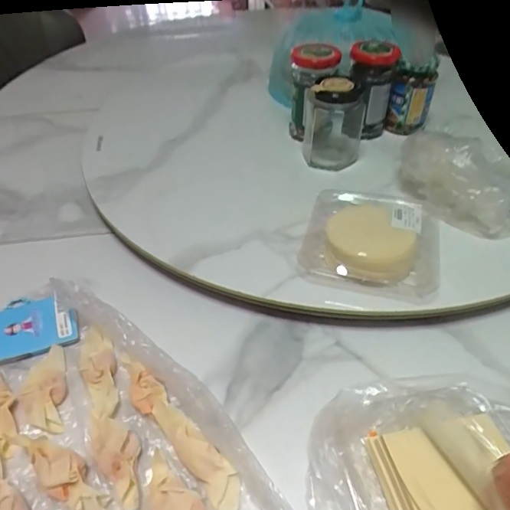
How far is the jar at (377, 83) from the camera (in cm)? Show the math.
Opposite edges: (374, 39), (374, 138)
Actual span ≈ 13.5 cm
Apparent span = 138 - 39 = 99 px
Focal length ≈ 430 px
Depth = focal length * actual span / apparent span = 430 * 13.5 / 99 = 58.6 cm
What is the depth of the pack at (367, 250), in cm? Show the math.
Opposite edges: (296, 256), (439, 256)
Actual span ≈ 14.6 cm
Apparent span = 439 - 296 = 143 px
Depth = focal length * actual span / apparent span = 430 * 14.6 / 143 = 43.9 cm
